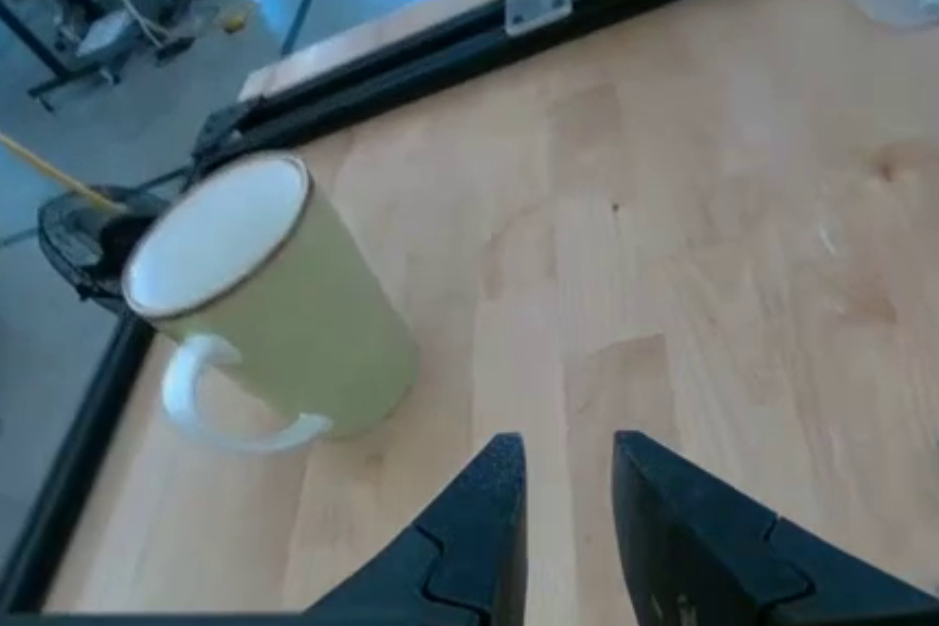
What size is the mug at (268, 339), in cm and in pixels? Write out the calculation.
True size ~ 12.6 cm
Endpoints: (183, 201), (325, 432)
Size in the image = sqrt((325 - 183)**2 + (432 - 201)**2) = 271 px
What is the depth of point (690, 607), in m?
0.07
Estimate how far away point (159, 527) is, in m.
0.38
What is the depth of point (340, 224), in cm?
31.6
